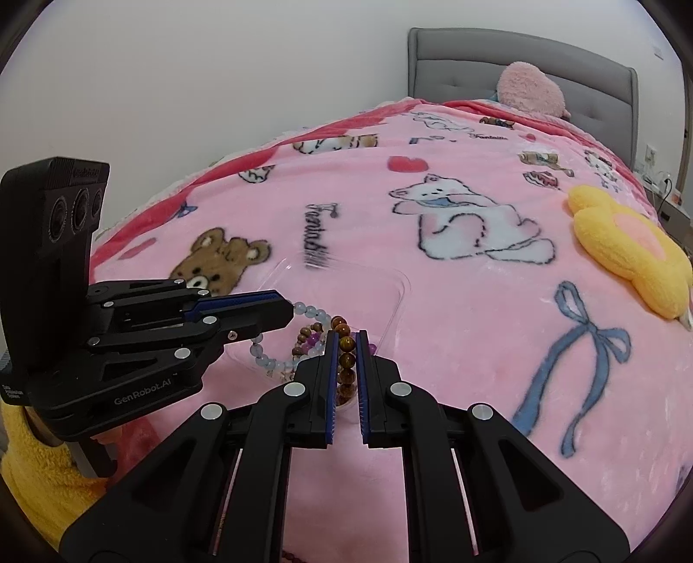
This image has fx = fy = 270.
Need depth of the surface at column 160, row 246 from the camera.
The camera is 384 mm from the surface at column 160, row 246.

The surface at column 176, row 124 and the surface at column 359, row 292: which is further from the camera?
Farther: the surface at column 176, row 124

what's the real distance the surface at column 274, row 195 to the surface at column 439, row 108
Close to 1068 mm.

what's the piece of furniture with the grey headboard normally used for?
it's a bed, so it's used for sleeping on.

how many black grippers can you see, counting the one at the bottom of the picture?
there are two black grippers.

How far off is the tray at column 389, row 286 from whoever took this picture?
259 mm.

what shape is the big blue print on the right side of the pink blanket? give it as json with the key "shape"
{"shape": "bow"}

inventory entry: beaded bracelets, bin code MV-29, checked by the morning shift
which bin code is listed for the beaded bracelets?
the bin code listed is MV-29.

